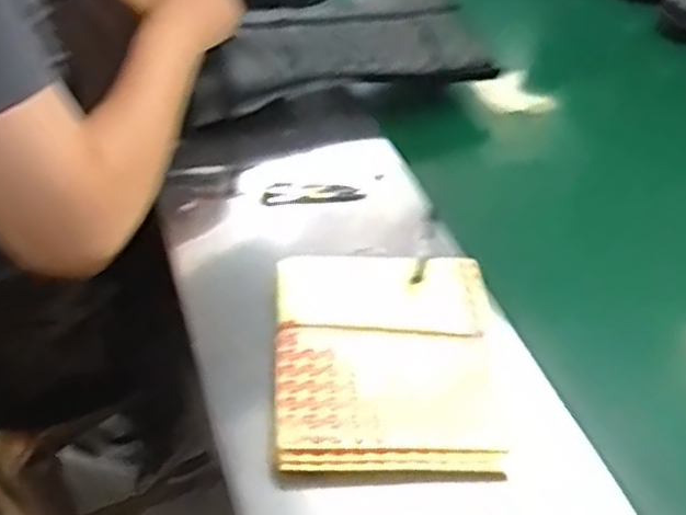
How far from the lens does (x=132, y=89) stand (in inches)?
25.84

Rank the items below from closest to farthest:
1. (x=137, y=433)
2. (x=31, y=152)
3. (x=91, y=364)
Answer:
(x=31, y=152)
(x=91, y=364)
(x=137, y=433)

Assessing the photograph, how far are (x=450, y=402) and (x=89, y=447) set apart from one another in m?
0.74

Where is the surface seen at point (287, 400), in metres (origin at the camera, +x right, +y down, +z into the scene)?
(-0.039, 0.098, 0.562)

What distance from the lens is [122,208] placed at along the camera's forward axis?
1.963 feet

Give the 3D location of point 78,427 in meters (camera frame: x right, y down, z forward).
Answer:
(-0.289, 0.185, 0.877)

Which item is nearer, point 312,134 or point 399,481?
point 399,481

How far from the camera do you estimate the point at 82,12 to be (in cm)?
65.5

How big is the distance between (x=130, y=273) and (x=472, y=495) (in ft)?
1.17

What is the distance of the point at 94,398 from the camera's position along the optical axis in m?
0.85

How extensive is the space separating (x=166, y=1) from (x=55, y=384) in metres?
0.39

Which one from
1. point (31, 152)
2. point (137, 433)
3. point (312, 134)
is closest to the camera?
point (31, 152)

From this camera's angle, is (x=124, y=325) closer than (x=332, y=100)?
Yes

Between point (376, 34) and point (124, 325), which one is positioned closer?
point (124, 325)

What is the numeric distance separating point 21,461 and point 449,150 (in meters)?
0.60

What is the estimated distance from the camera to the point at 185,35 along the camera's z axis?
702mm

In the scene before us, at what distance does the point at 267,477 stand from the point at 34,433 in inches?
16.60

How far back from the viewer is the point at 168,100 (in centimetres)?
68.9

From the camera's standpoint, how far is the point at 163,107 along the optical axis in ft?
2.24

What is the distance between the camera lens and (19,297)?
2.327 feet

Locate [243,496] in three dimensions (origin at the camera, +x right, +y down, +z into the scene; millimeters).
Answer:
(-65, 154, 529)

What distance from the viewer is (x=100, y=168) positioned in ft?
1.94

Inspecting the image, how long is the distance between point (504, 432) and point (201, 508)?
0.79m
